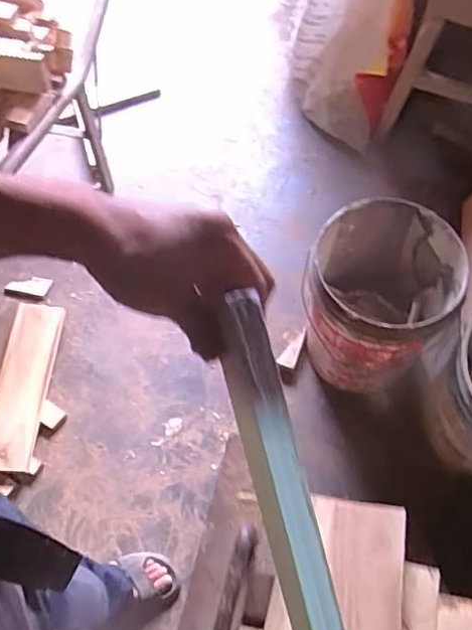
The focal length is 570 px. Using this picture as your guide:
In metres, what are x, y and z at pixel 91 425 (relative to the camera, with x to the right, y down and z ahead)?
(-0.337, 0.261, 1.346)

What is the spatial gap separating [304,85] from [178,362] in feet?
3.258

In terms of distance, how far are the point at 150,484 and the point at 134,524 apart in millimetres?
93

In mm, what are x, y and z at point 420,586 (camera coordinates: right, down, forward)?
(178, 263, 518)

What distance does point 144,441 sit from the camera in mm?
1320

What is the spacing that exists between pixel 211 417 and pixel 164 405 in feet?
0.382

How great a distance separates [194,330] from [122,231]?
74 millimetres

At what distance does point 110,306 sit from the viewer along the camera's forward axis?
5.018 feet

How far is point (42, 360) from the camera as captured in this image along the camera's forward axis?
141.6 centimetres

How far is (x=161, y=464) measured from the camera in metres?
1.298

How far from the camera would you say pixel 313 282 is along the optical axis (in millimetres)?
1151

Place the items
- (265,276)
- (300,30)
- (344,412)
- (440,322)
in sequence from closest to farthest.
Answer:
(265,276) < (440,322) < (344,412) < (300,30)

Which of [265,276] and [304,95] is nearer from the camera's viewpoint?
[265,276]

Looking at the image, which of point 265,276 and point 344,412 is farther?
point 344,412

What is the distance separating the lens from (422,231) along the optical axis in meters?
1.207

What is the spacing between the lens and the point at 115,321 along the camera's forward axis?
1503mm

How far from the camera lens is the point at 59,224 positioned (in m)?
0.350

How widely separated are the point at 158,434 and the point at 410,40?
1.288 metres

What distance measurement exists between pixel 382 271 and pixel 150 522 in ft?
2.565

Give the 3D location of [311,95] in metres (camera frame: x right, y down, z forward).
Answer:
(0.236, -0.669, 1.806)

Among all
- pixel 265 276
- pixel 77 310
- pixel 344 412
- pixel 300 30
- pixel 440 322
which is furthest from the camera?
pixel 300 30

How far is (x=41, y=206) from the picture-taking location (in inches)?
13.69

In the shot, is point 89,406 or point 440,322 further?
point 89,406
